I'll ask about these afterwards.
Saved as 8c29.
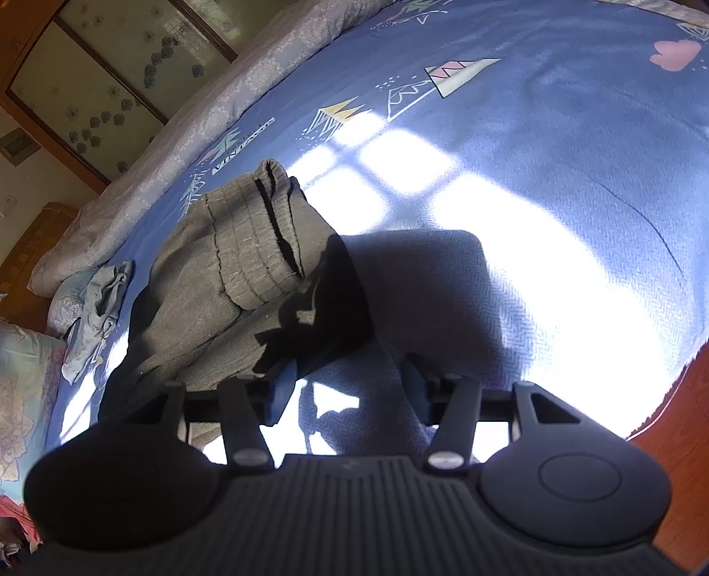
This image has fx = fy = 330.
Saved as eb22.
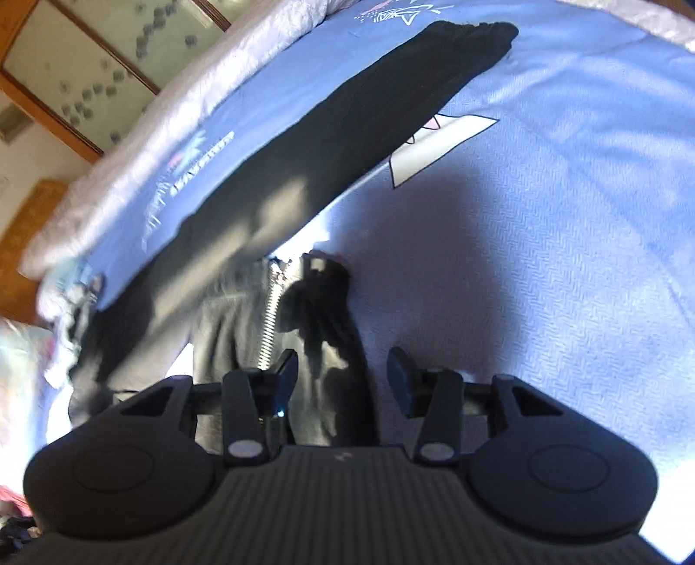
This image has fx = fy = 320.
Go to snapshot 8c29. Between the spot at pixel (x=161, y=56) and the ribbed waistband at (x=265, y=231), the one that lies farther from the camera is the spot at pixel (x=161, y=56).
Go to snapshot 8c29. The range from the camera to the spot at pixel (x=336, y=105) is 0.422 m.
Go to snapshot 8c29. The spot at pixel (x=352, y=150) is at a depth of 0.309 m.
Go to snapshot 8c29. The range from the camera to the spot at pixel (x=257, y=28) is 1.589 m.
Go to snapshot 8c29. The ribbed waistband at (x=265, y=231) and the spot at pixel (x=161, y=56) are 2.244 m apart.
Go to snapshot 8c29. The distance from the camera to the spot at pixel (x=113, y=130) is 1.701 m.
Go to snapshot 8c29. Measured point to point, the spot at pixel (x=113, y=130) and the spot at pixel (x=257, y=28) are 1.200 m apart.
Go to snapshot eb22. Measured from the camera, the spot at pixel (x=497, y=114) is 0.207 m away.
